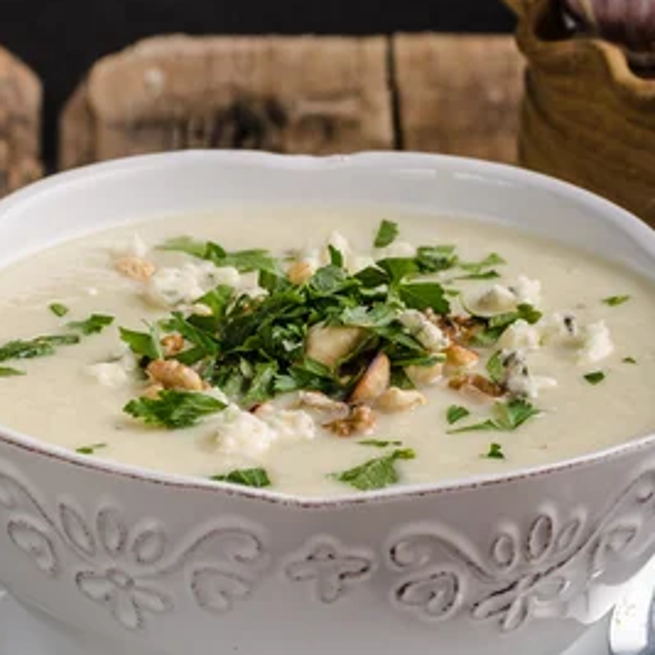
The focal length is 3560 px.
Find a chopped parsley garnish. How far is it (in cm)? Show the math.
Position in the image: (285, 322)
Edge pixels: (133, 349), (447, 305)
Size in pixels = sqrt((447 - 133)^2 + (349 - 305)^2) = 317 px
Physical size: about 6.0 cm
Distance from the camera = focal length * physical size / size in pixels = 3560 * 6.0 / 317 = 67.4 cm
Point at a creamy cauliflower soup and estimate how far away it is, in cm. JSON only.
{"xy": [317, 347], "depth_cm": 66.6}
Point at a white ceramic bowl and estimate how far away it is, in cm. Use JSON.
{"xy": [305, 558], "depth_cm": 60.5}
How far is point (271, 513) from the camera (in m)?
0.60
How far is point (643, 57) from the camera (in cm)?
83.4
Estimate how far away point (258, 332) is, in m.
0.67
